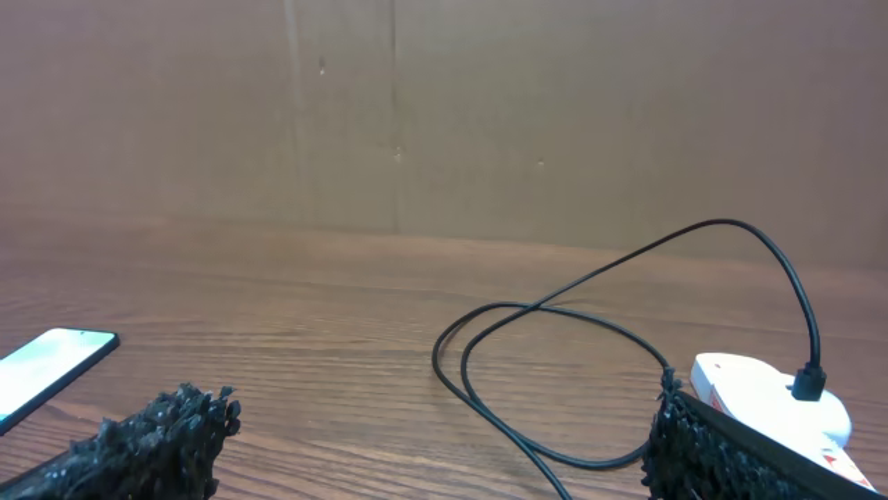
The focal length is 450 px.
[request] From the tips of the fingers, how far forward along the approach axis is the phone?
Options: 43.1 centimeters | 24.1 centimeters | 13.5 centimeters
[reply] 24.1 centimeters
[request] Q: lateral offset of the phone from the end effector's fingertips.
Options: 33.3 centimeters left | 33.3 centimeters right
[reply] 33.3 centimeters left
